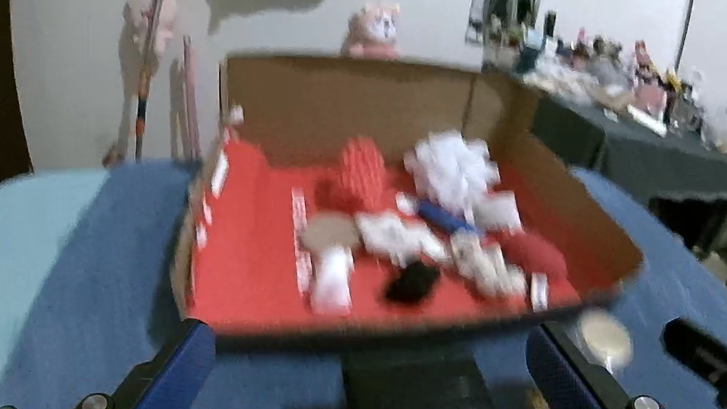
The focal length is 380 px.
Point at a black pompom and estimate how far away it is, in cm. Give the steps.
Pixel: (417, 279)
Endpoints: (401, 303), (423, 263)
Size in pixels = sqrt((423 - 401)^2 + (303 - 263)^2) = 46 px
True size ≈ 3.4 cm
Distance = focal length * true size / size in pixels = 380 * 3.4 / 46 = 28.1 cm
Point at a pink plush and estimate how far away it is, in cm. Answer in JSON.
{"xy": [372, 32], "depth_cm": 108.6}
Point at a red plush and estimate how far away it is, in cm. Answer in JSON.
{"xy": [530, 251], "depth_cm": 31.8}
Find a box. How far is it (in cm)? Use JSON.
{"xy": [236, 262], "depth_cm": 27.7}
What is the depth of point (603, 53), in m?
1.194
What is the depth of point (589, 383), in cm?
7.1
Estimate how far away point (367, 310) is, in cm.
27.3
